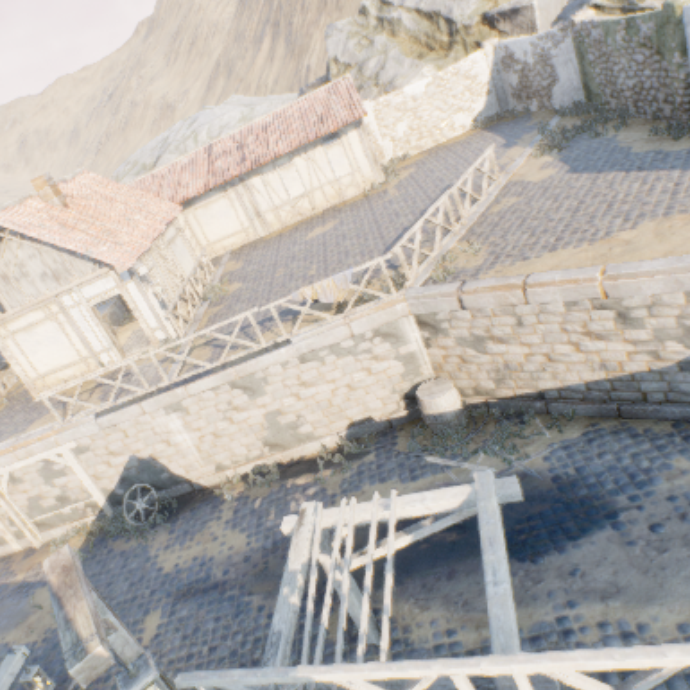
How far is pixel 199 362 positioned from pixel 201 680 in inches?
395

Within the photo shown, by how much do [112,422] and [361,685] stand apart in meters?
12.0

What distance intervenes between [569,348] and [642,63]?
10.4 meters

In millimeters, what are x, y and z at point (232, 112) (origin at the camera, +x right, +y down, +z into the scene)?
(-7874, -15944, 38489)

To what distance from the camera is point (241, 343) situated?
14586mm

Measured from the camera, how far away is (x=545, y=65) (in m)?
23.7

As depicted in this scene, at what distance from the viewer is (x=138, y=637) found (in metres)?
12.3

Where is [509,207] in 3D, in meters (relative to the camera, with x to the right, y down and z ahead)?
(4.51, -3.89, 16.85)

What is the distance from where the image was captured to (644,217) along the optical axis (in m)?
13.1

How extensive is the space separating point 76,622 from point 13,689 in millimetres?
11527

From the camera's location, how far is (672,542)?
10201 millimetres

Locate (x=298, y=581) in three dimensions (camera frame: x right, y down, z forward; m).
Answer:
(-0.69, 3.30, 8.00)

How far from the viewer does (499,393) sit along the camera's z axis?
14.4 meters

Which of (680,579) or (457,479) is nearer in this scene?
(680,579)

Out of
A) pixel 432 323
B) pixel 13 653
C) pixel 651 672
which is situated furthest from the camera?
pixel 432 323

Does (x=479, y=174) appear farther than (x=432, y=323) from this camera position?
Yes

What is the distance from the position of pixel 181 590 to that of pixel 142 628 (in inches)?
45.3

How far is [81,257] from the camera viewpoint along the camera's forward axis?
16.7 meters

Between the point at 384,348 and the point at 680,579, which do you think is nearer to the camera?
the point at 680,579

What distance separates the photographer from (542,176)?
18007 millimetres

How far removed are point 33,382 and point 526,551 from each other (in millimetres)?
16158

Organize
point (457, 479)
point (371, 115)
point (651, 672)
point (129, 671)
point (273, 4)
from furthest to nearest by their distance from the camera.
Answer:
1. point (273, 4)
2. point (371, 115)
3. point (457, 479)
4. point (651, 672)
5. point (129, 671)

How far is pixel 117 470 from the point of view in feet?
52.7
